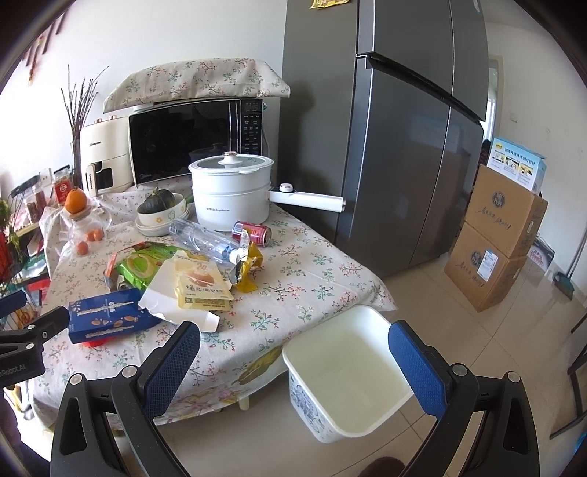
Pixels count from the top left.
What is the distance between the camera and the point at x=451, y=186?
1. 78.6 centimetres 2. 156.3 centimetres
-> 1
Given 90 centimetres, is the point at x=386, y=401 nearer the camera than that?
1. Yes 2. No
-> 1
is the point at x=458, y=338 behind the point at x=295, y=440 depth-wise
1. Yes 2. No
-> 1
